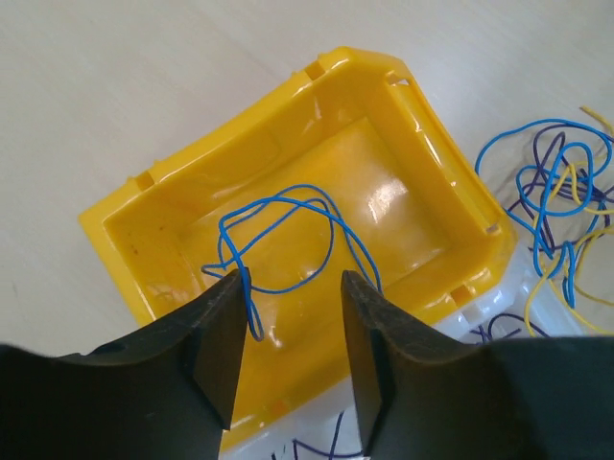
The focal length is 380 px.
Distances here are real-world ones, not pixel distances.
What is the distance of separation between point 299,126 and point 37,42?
0.201 metres

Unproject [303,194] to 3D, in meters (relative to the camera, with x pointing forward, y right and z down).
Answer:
(0.235, -0.004, -0.026)

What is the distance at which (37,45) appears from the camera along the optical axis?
0.249 metres

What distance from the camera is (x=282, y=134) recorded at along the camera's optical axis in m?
0.187

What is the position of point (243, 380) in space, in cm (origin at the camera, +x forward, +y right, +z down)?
(18.1, -3.2, 7.0)

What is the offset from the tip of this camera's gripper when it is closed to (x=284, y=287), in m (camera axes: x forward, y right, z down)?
(0.082, -0.010, 0.016)

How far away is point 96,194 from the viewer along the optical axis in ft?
0.795

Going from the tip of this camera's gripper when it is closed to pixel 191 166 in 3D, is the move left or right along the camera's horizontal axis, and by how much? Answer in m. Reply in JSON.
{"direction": "left", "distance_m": 0.046}

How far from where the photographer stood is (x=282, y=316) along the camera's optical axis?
0.231 m

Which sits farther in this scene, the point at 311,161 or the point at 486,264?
the point at 311,161

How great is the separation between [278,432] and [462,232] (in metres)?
0.135

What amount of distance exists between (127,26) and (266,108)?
158mm

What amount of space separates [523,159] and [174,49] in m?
0.236

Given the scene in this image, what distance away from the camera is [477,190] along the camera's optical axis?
19.2 cm

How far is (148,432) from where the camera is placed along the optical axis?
63 millimetres

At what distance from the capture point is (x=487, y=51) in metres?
0.238

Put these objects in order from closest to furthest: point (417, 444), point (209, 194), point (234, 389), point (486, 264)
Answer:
point (417, 444), point (234, 389), point (486, 264), point (209, 194)

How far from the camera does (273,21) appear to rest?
0.244 m

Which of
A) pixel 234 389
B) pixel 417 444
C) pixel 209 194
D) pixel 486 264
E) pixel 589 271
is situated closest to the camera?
pixel 417 444

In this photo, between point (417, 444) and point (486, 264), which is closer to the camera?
point (417, 444)

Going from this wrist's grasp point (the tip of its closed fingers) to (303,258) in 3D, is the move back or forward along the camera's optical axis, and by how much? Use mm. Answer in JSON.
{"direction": "forward", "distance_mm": 83}

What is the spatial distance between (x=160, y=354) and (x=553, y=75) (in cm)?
27.6

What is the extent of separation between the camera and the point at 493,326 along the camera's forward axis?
0.708 ft

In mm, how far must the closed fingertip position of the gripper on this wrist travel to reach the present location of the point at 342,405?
58

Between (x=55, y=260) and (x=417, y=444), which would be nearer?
(x=417, y=444)

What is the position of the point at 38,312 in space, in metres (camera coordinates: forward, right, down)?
(0.239, -0.175, 0.050)

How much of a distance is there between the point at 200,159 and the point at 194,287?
87mm
